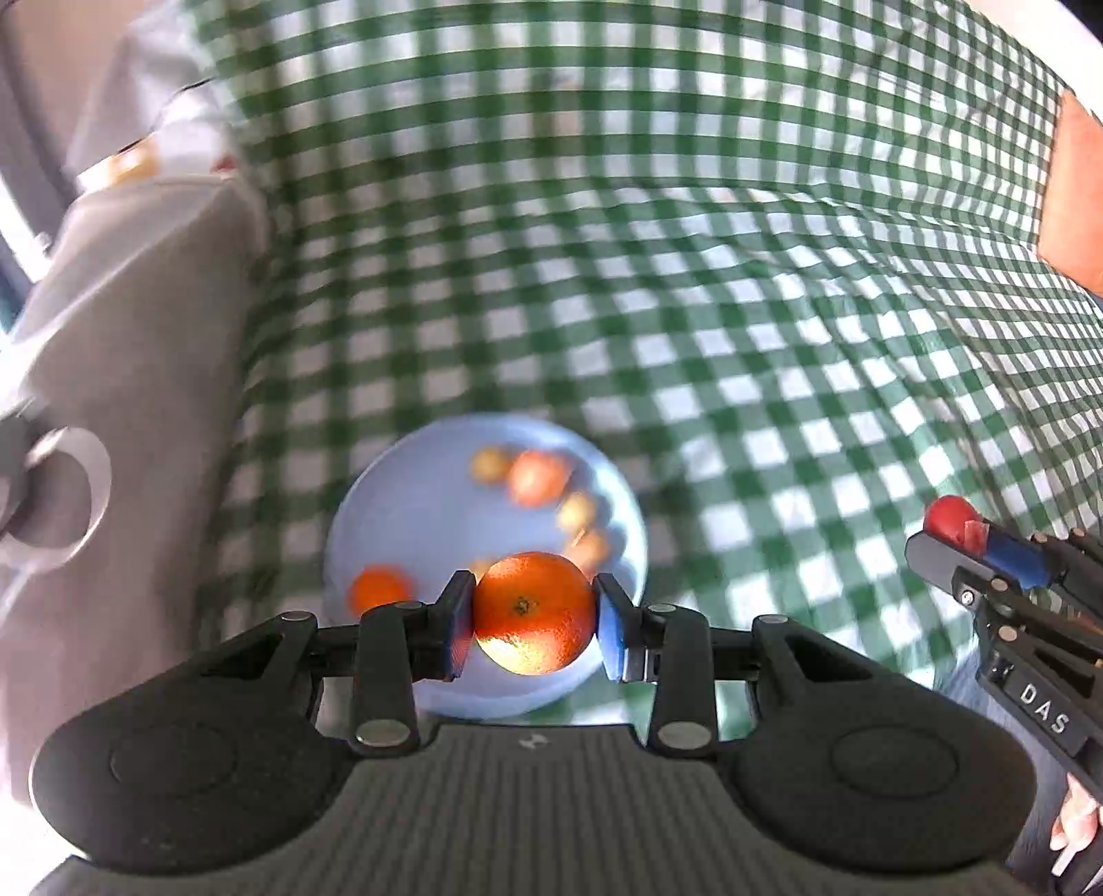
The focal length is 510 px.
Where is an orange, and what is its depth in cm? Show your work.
Location: (534, 602)
Endpoints: (534, 552), (534, 674)
Apparent size = 674 − 552 = 122 px
Real size ≈ 3.4 cm
Depth = focal length × real size / apparent size = 510 × 3.4 / 122 = 14.2 cm
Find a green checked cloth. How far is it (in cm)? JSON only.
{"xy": [737, 244], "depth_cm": 50.0}
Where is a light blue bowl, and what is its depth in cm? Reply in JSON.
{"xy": [415, 511], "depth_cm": 33.0}
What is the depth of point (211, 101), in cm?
36.1
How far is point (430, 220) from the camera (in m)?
0.51
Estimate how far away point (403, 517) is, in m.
0.33
